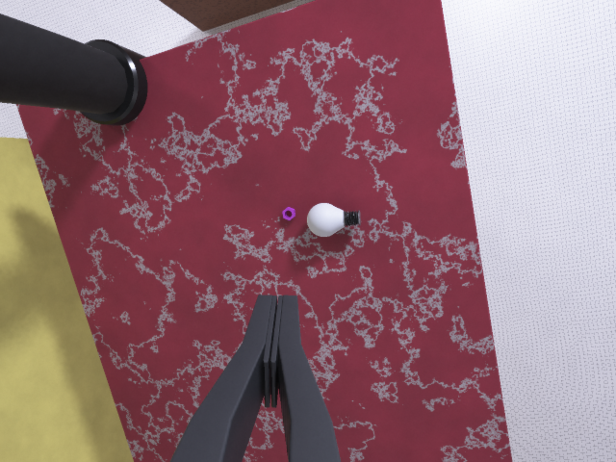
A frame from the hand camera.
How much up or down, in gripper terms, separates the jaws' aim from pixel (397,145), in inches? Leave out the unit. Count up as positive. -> +0.8
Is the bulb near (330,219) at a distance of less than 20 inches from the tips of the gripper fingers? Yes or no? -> yes
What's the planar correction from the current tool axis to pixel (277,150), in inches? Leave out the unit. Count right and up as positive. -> (-0.8, +0.4)
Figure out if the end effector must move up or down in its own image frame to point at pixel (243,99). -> up
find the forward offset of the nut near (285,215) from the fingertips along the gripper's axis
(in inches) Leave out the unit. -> 10.0
